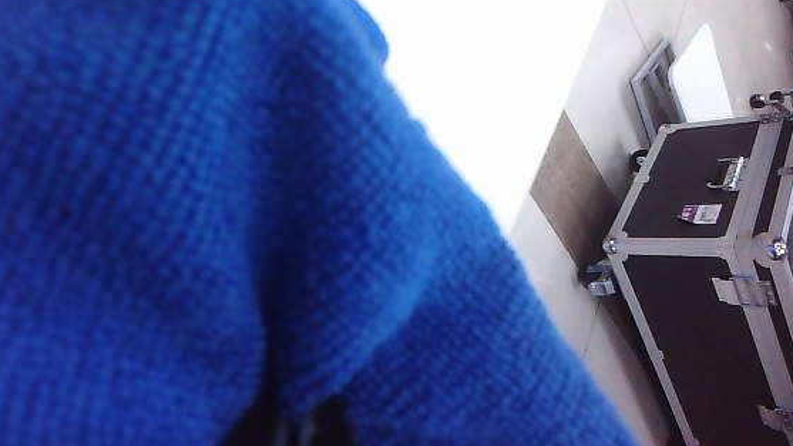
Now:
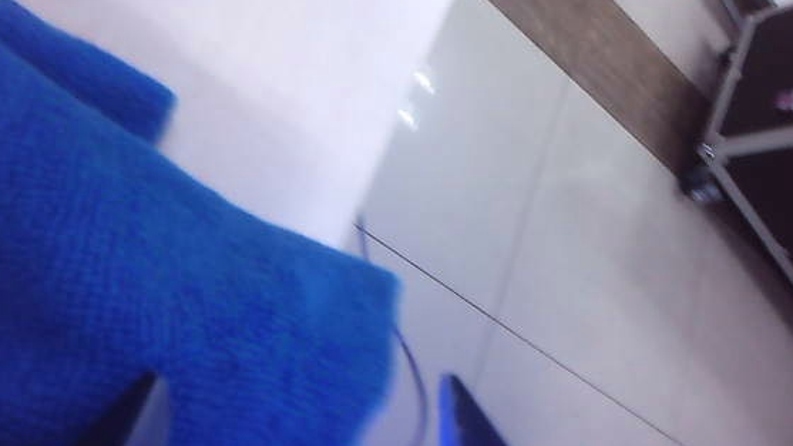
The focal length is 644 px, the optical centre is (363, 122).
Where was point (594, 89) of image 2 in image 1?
hidden
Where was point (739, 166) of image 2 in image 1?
[637, 264]
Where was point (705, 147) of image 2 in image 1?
[609, 242]
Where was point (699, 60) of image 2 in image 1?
[611, 156]
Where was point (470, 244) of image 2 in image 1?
hidden
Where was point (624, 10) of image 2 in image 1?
hidden
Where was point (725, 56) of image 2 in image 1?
[634, 157]
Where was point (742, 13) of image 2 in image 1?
[655, 122]
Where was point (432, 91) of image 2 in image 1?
hidden
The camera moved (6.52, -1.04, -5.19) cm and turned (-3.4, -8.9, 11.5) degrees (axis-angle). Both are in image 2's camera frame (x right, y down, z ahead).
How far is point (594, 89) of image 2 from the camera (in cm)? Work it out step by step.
Same point in image 1: hidden, so can't triangulate
Depth ≈ 152.6 cm
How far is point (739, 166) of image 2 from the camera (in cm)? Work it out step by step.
Same point in image 1: (637, 264)
Lens distortion: small
With the camera's turn undone = (637, 264) rotated by (3.4, 8.9, -11.5) degrees = (782, 163)
Parallax in x = 782 − 739 = 43 px
Pixels from centre = 782 − 363 = 419 px
Depth = (focal length × move right − pixels from centre × move ahead) ÷ parallax = (644 × 6.52 − 419 × (-5.19)) ÷ 43 = (4198.88 − (-2174.61)) ÷ 43 = 6373.49 ÷ 43 = 148.2 cm
